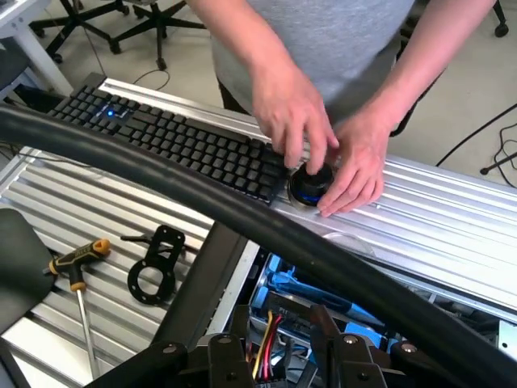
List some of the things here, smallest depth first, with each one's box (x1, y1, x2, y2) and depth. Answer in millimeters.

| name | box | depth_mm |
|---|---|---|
| black metal bracket | [121, 226, 185, 305] | 429 |
| T-handle hex key | [44, 239, 110, 379] | 439 |
| dark gray mouse pad | [0, 209, 54, 334] | 465 |
| black keyboard | [49, 74, 288, 204] | 482 |
| black office chair | [493, 0, 509, 37] | 1881 |
| black office chair | [110, 0, 205, 70] | 2042 |
| black office chair | [30, 0, 130, 63] | 2112 |

